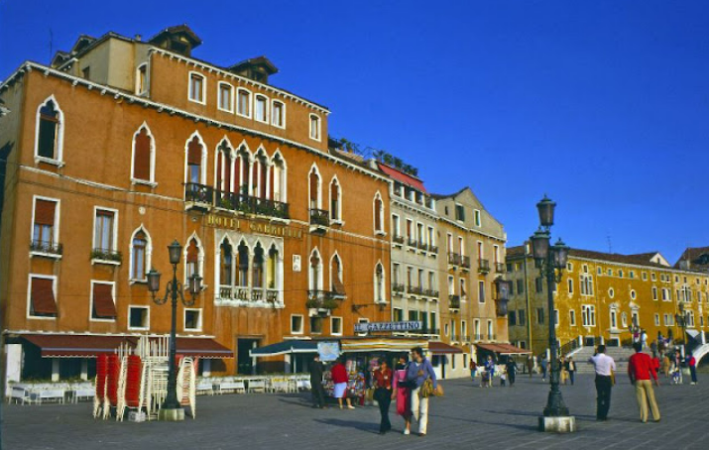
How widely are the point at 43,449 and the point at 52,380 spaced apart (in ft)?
49.9

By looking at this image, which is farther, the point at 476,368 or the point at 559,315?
the point at 559,315

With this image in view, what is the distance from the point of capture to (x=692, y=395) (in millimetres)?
24750

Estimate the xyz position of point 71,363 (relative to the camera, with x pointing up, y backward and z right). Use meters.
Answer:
(-5.13, -26.86, -10.48)

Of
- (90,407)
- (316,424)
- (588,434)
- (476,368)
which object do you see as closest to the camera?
(588,434)

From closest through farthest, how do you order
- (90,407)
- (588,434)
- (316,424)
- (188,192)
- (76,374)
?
(588,434), (316,424), (90,407), (76,374), (188,192)

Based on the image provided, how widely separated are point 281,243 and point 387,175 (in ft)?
36.8

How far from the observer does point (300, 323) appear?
119 feet

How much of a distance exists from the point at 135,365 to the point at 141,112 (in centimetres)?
1632

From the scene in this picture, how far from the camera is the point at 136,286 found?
1150 inches

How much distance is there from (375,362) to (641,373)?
40.7ft

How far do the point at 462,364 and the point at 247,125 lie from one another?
25.8m

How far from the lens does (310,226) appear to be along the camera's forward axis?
1474 inches

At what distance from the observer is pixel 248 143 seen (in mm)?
34812

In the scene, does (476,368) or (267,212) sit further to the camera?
(476,368)

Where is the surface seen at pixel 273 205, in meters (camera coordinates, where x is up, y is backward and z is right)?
(0.95, -35.41, -3.97)

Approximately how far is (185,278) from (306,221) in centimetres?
833

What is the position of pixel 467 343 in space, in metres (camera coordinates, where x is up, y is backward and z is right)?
(-8.55, -52.28, 8.16)

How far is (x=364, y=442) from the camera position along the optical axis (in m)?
12.8

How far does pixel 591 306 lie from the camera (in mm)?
72500

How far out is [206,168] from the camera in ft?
107

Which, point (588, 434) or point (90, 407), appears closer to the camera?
point (588, 434)

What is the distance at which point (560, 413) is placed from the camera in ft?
45.4
